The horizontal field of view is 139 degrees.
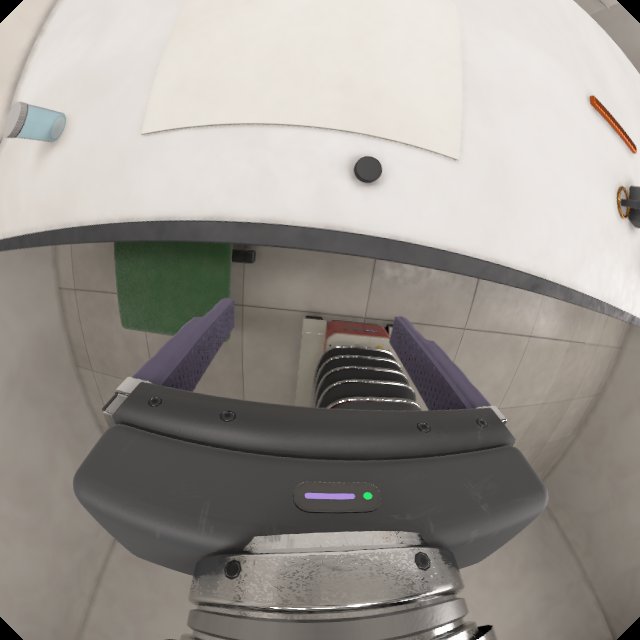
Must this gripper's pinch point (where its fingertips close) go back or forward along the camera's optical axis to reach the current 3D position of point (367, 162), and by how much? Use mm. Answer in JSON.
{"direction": "forward", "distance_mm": 71}

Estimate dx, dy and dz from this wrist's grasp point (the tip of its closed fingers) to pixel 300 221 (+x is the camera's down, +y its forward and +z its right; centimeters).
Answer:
(-12.7, 11.1, -2.0)

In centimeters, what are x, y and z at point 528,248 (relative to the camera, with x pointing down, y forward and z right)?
(-12.0, 33.4, 35.1)

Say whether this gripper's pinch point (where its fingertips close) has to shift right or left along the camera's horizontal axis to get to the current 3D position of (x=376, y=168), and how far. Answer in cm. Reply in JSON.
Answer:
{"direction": "right", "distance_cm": 7.4}

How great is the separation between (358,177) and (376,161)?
0.103 feet

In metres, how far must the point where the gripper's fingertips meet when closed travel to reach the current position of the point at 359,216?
0.183

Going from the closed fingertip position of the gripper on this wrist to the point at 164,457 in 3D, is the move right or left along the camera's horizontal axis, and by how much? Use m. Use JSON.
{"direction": "left", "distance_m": 0.032}

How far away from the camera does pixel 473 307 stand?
4.210 feet

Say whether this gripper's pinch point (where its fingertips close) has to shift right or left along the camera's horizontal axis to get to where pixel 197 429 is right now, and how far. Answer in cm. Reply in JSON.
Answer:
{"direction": "left", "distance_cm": 2.8}

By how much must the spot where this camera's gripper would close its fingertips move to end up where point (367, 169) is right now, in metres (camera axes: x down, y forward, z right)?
(-0.185, 0.074, 0.063)

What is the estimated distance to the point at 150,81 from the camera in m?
0.219

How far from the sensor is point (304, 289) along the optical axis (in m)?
1.223

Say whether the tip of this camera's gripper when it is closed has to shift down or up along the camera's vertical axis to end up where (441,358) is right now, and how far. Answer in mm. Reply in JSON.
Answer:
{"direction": "down", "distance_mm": 22}

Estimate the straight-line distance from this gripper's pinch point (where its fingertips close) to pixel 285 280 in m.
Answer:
1.025

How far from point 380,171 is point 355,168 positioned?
0.102 feet

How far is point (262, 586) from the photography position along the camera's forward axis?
0.024 metres

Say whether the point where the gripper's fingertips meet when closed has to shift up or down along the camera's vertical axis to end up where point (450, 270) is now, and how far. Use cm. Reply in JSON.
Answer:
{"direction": "up", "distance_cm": 7.2}

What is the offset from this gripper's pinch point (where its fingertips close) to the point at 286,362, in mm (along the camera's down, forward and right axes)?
(222, 1153, -172)

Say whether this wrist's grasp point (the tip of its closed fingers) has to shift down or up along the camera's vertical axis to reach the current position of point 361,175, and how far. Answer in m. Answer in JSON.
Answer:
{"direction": "up", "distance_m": 0.177}

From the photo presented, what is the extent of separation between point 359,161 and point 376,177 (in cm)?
2.9
